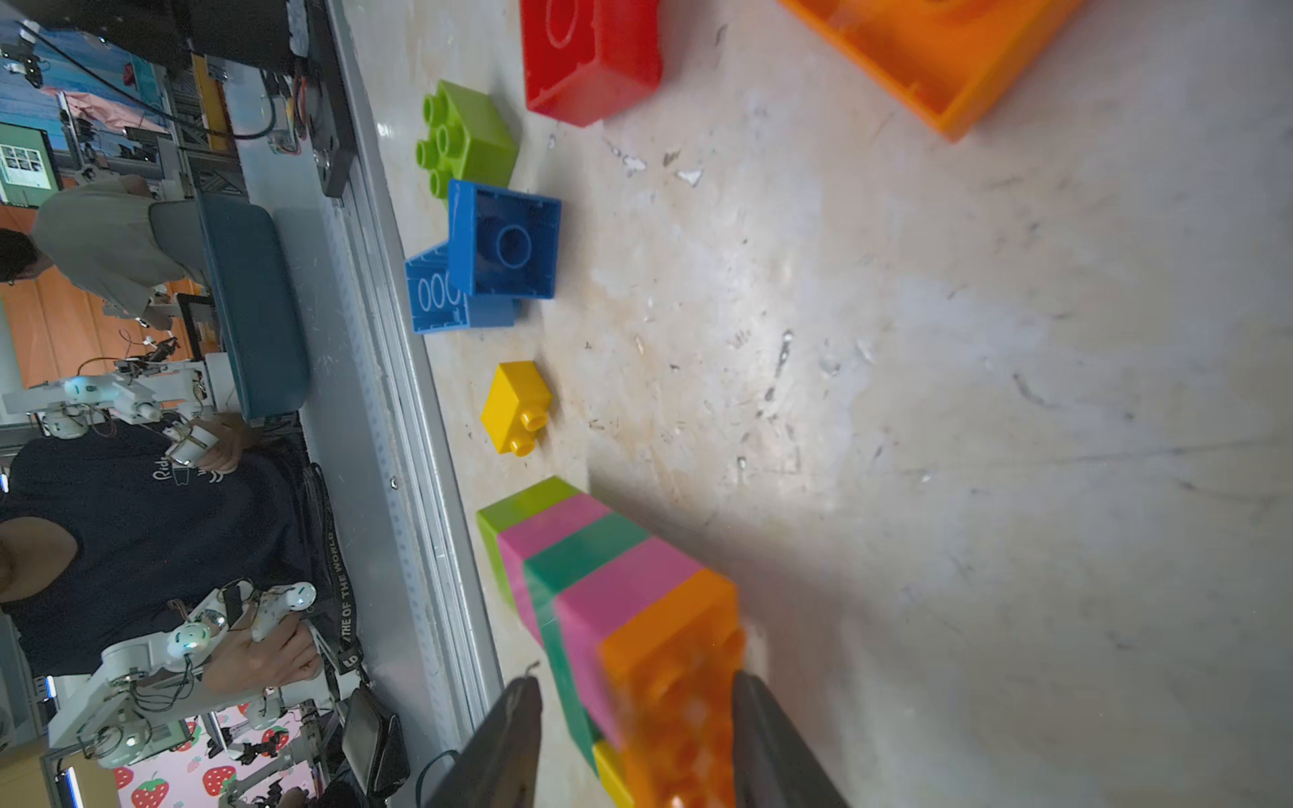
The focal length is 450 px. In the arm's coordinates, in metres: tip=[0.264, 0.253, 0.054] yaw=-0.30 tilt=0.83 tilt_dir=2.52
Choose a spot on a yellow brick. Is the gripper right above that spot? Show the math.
Yellow brick: pixel (514, 416)
Where the gripper would land: (640, 686)
Error right in the picture ≈ -0.103 m
Error up in the picture ≈ 0.034 m
Picture right, in the arm's axes = (cos(yaw), sin(yaw)) = (cos(-0.30), sin(-0.30)) = (0.955, -0.296)
Picture up, in the arm's axes = (-sin(yaw), cos(yaw)) = (0.296, 0.955)
Move = error right × picture right + error up × picture up = -0.103 × (0.955, -0.296) + 0.034 × (0.296, 0.955) = (-0.088, 0.063) m
Goal = tip + move = (0.264, 0.253) + (-0.088, 0.063) = (0.176, 0.316) m
Distance to move = √((-0.088)² + 0.063²) = 0.108 m
Lined up (within 0.02 m)? 0.108 ≥ 0.02, so no
